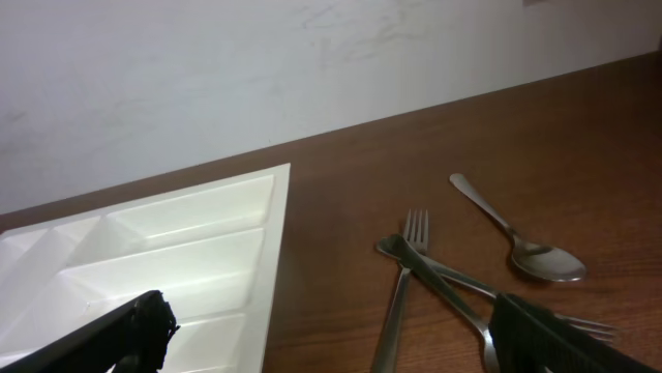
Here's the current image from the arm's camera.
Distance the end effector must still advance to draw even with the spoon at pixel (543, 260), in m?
around 0.157 m
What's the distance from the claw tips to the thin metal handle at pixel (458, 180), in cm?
around 34.4 cm
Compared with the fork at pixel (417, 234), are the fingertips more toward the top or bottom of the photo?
bottom
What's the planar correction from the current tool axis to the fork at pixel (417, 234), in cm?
9.0 cm right, then 11.8 cm down
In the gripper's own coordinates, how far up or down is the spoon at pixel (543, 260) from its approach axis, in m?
0.102 m down
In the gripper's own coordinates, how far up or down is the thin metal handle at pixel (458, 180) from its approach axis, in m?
0.089 m down
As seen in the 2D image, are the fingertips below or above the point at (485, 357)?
above
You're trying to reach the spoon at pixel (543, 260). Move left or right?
right
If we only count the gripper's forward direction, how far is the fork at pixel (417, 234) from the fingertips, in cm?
around 22.2 cm
